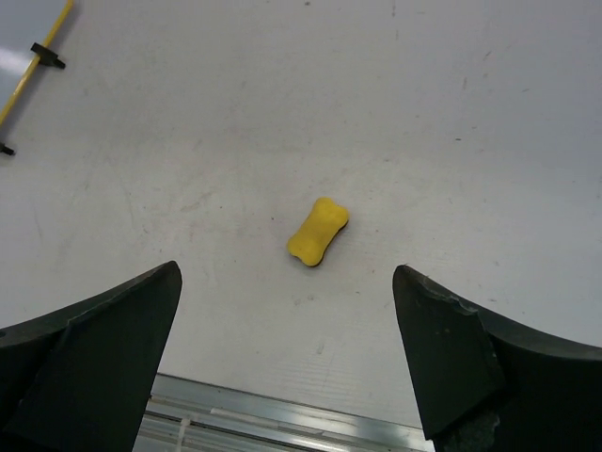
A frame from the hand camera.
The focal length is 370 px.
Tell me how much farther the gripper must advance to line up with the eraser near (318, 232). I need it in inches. 6.4 in
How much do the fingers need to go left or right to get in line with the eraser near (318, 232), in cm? right 2.3 cm
